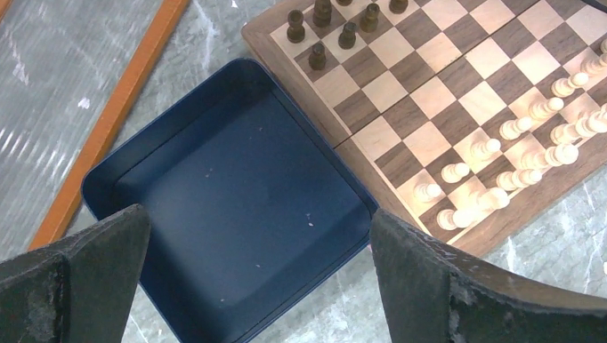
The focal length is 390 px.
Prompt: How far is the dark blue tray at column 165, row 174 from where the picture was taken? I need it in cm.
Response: It's about 35cm away.

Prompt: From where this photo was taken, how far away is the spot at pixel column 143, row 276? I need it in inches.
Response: Its depth is about 12in.

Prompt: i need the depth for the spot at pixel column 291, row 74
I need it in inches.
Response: It's about 14in away.

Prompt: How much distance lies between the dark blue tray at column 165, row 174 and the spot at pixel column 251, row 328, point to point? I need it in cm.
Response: About 16cm apart.

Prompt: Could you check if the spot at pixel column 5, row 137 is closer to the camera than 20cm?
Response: No.

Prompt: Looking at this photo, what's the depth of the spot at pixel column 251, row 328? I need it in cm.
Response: It's roughly 33cm from the lens.

